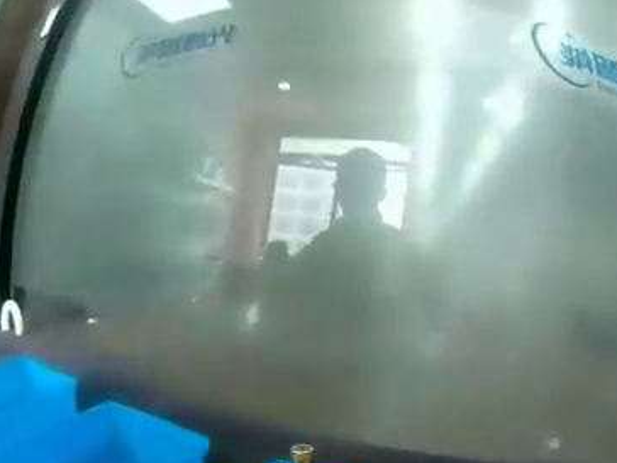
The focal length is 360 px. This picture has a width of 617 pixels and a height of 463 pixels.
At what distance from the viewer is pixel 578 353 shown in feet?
1.014

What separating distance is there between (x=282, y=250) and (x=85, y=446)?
299 millimetres

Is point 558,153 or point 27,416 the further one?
point 558,153

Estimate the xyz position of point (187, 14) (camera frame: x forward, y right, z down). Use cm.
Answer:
(50.6, -19.8, -37.9)

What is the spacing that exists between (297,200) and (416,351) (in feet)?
0.715

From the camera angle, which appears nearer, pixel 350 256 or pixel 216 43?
pixel 350 256

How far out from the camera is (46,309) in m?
0.560

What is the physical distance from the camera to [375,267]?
1.273ft

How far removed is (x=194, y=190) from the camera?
0.464m

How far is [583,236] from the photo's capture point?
0.322 meters

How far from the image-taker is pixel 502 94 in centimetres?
36.1

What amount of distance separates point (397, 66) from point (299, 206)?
0.212 metres

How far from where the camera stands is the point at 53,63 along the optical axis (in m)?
0.622

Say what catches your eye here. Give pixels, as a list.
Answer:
- small screw [300, 458]

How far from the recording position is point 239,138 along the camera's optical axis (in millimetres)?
450

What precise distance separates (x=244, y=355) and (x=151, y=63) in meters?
0.486

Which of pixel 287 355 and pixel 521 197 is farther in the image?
pixel 287 355

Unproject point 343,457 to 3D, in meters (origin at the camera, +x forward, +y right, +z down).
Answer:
(0.329, 0.038, 0.239)
